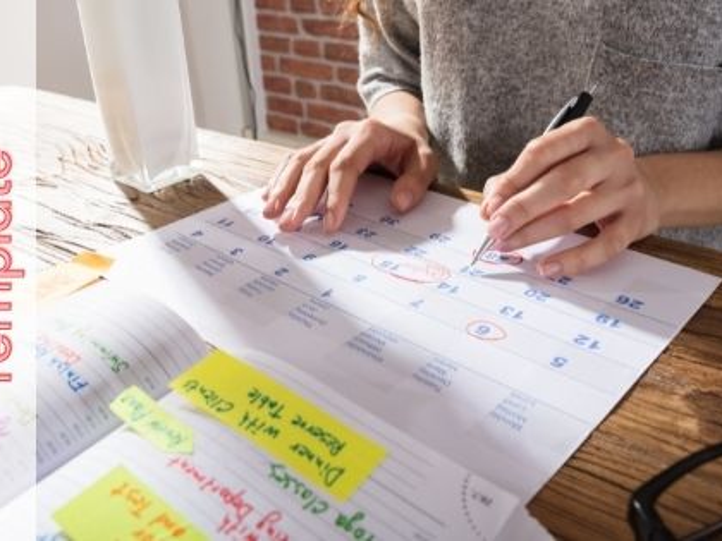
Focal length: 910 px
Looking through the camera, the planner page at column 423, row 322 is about 502 millimeters away.
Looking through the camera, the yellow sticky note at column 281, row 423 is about 431 millimeters away.
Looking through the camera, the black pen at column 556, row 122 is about 606 millimeters away.
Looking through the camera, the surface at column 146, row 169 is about 678 millimeters away.
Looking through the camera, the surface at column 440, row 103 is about 817 millimeters away.
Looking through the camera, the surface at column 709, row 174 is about 626 millimeters away.
